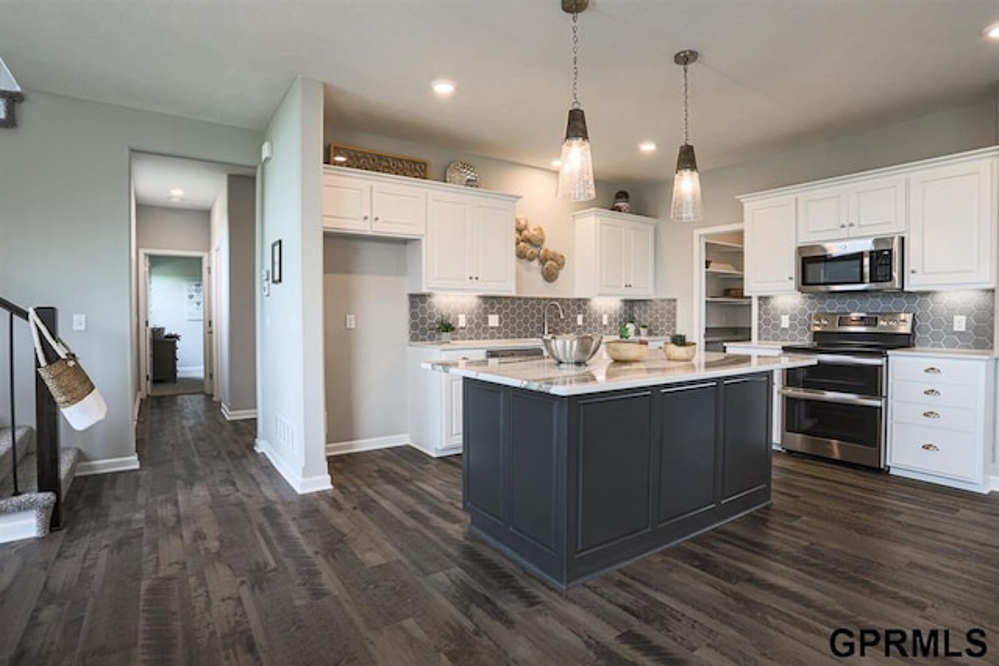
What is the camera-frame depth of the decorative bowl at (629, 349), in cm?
305.3
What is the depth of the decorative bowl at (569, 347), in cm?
286.9
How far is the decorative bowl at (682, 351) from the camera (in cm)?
314.8
